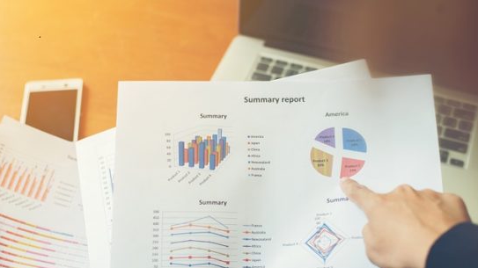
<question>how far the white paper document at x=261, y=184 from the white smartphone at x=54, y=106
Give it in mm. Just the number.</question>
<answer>273</answer>
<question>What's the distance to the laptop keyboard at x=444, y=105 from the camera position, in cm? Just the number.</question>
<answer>74.0</answer>
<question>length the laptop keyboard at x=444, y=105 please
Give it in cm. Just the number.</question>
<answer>24.5</answer>
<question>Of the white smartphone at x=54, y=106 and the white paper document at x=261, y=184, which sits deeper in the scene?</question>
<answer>white smartphone</answer>
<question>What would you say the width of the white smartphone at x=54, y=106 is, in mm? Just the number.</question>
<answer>70</answer>
